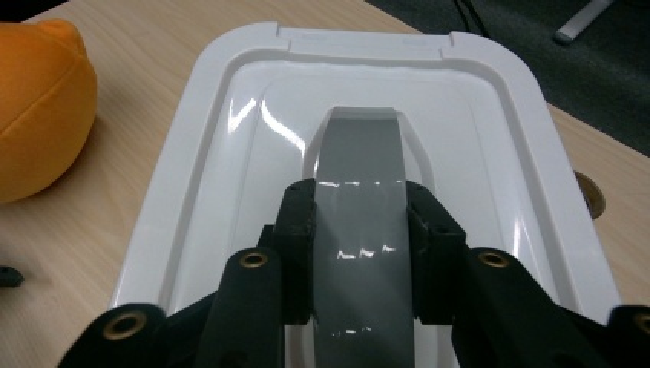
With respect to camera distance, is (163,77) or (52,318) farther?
(163,77)

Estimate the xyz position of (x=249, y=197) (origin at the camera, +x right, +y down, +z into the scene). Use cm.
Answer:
(-4.2, 0.7, 18.7)

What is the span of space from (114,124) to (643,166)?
0.485m

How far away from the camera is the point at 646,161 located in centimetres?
30.4

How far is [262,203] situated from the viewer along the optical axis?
18.5cm

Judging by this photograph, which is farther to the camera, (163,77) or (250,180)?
(163,77)

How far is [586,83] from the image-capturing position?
1.217 metres

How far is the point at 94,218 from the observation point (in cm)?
26.1

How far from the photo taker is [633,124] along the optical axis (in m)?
1.130

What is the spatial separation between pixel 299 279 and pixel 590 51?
1.706 m

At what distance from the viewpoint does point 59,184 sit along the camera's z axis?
0.900 feet

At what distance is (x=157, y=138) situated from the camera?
29.8 cm

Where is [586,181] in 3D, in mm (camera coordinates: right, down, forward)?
(233, -3, 293)

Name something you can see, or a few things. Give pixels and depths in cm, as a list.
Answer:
- lid (232,154): 20.1 cm
- grey handle (361,223): 9.1 cm

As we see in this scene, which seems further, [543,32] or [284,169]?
[543,32]

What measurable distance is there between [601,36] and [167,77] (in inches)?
67.39

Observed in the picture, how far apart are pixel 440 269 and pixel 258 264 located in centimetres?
4.3

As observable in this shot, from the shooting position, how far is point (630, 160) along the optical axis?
0.996ft
